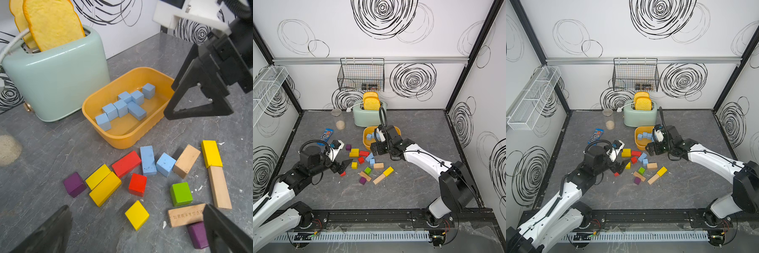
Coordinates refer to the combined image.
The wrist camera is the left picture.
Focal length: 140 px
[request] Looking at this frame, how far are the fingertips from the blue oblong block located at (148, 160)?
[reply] 8 inches
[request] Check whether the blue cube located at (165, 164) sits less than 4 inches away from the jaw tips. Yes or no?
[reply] no
